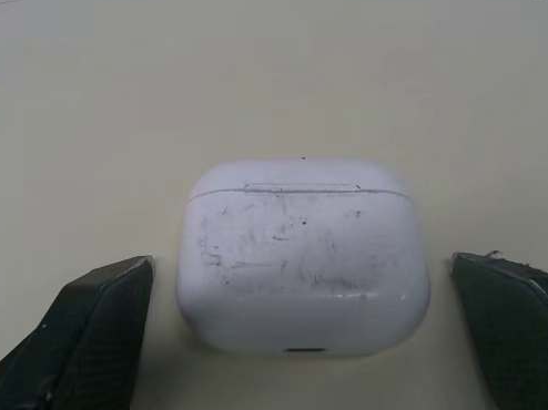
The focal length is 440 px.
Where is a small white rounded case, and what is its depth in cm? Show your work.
Pixel: (302, 259)
Opposite edges: (180, 257), (425, 257)
Size in pixels = 425 - 180 = 245 px
Actual size ≈ 4.9 cm
Distance = focal length × actual size / size in pixels = 440 × 4.9 / 245 = 8.8 cm
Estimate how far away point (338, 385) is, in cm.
8.8
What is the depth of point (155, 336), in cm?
9.2
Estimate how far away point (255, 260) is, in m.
0.082
